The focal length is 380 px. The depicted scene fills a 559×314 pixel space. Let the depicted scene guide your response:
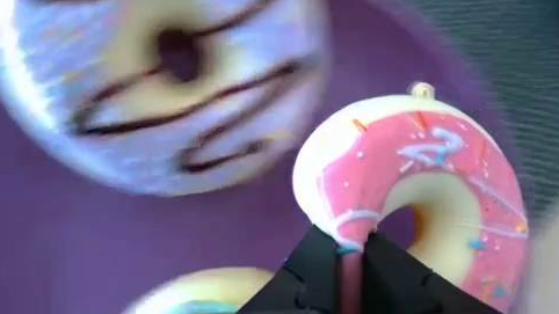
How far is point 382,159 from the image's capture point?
9.7 cm

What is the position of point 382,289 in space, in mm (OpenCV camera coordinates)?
(20, 26, 71)

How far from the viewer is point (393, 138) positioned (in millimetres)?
99

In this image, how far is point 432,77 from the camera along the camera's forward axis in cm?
16.9

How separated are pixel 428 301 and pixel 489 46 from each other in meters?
0.164

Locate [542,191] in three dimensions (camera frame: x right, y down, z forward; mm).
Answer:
(137, 18, 182)

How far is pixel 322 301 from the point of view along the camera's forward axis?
0.061 m

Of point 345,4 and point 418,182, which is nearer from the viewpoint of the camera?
point 418,182

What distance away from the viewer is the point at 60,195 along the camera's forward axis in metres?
0.135

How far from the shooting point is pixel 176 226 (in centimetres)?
14.3

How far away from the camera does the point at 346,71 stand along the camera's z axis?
16.0 cm

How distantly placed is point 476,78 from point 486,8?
0.122 feet

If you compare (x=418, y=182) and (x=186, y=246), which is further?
(x=186, y=246)

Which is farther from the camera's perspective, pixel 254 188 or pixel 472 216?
pixel 254 188

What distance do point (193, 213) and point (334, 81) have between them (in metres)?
0.078

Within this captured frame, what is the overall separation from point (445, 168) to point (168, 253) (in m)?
0.102

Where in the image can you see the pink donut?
(428,212)

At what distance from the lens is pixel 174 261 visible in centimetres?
14.2
